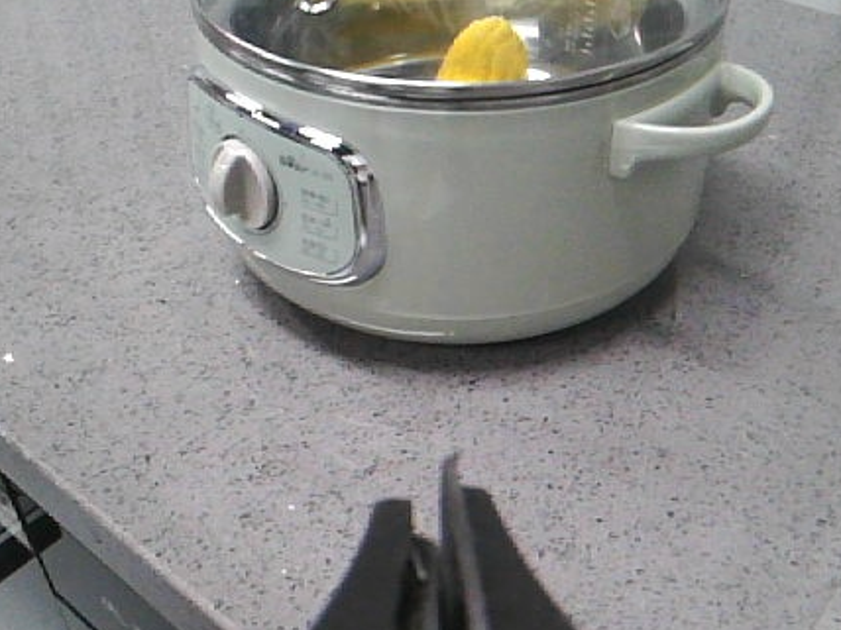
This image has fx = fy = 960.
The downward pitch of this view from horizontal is 41 degrees.
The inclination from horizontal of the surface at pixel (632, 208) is 88 degrees.
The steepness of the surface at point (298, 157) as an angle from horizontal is 83 degrees.
